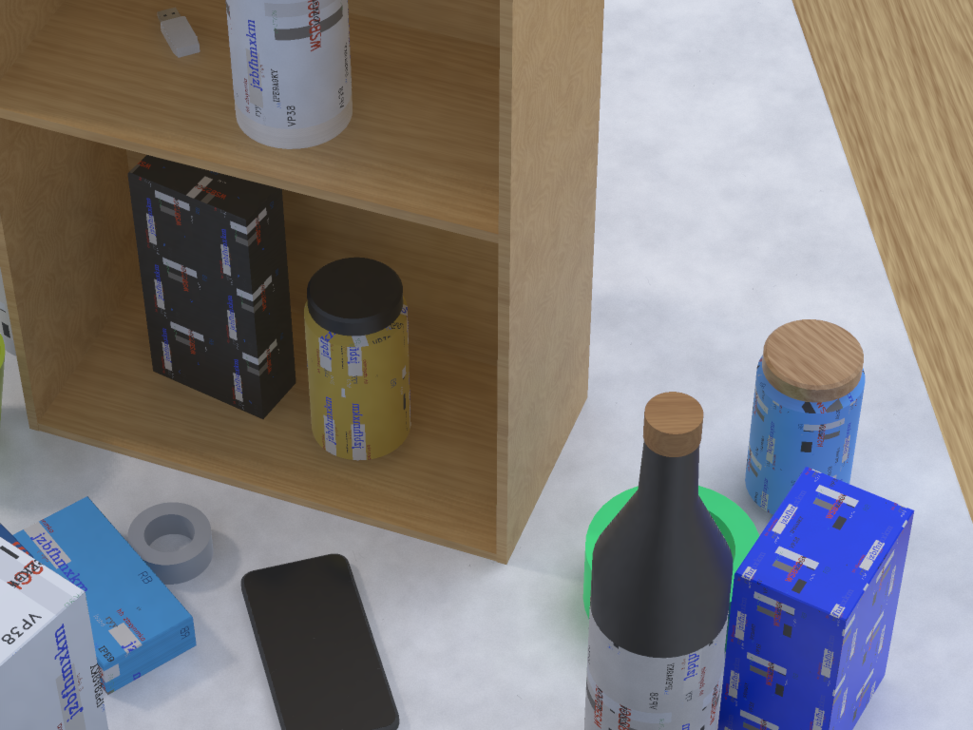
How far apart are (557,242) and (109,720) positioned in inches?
15.43

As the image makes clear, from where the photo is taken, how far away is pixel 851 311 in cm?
178.4

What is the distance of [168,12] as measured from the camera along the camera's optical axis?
61.29 inches

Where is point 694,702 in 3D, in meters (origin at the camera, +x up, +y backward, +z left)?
(-0.187, -1.414, -0.115)

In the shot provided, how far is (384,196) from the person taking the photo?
1447mm

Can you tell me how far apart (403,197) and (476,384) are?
300 millimetres

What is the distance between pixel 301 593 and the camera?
5.225 ft

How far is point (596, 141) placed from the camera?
61.43 inches

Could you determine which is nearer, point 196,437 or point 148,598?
point 148,598

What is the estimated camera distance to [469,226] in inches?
56.26

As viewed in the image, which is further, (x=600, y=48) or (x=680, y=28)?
(x=680, y=28)

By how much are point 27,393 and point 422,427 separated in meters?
0.260

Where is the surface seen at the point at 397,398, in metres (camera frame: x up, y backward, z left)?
(-0.022, -1.643, 0.057)

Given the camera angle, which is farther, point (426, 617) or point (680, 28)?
point (680, 28)

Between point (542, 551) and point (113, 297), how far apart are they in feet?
1.190

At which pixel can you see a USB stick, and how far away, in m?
(178, 32), 1.540 m

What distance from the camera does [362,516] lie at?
5.382 ft

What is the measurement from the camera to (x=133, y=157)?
67.88 inches
